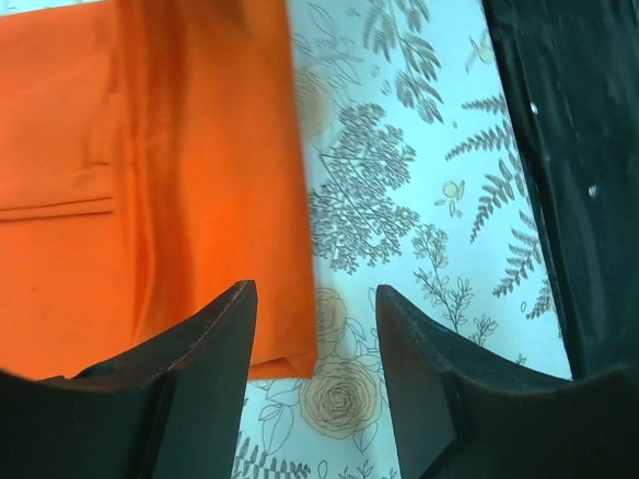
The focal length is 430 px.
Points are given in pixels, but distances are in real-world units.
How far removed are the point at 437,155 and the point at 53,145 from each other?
0.626ft

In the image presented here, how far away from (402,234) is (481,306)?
53mm

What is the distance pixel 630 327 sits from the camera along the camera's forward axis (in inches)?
8.24

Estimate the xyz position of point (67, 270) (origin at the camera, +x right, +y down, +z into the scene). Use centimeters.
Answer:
(-12.4, 1.5, 20.9)

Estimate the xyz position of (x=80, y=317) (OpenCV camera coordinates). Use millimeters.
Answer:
(-117, 38, 207)

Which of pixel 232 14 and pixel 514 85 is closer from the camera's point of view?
pixel 232 14

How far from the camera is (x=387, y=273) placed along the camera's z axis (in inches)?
8.37

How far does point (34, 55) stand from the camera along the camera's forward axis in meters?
0.216

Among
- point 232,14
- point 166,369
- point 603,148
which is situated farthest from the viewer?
point 603,148

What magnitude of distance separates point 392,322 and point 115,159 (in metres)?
0.159

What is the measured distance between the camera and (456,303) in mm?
211

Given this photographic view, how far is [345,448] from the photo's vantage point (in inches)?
8.15

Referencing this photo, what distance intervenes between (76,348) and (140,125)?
112mm

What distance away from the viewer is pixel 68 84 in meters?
0.215

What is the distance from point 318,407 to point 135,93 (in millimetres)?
171

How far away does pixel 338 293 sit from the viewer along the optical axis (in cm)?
21.2

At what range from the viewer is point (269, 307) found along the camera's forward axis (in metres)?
0.197

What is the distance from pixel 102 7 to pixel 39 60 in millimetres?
42

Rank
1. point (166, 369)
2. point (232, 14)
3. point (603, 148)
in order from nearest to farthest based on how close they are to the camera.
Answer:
point (166, 369)
point (232, 14)
point (603, 148)

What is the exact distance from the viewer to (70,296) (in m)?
0.208

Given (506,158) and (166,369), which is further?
(506,158)

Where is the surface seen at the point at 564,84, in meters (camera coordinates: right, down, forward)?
(0.126, -0.079, 0.219)
